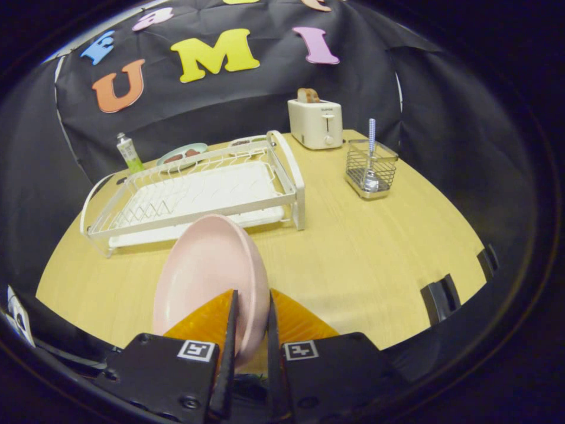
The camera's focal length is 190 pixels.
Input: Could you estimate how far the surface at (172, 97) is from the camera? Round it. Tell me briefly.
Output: It's roughly 57 centimeters from the lens.
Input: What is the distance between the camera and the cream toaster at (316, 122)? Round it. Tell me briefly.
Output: Roughly 48 centimeters from the viewpoint.
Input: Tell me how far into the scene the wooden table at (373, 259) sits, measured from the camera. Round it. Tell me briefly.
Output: The camera is 24 centimeters from the wooden table at (373, 259).
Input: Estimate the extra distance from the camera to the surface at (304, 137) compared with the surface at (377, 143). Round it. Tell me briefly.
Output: That's about 20 centimeters.
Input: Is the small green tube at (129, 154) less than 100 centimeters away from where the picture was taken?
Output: yes
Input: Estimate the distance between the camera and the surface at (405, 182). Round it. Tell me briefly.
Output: 39 centimeters, roughly.
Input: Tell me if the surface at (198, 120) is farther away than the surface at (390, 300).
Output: yes
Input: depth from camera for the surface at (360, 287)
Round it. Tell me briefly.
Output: It's roughly 21 centimeters from the lens.
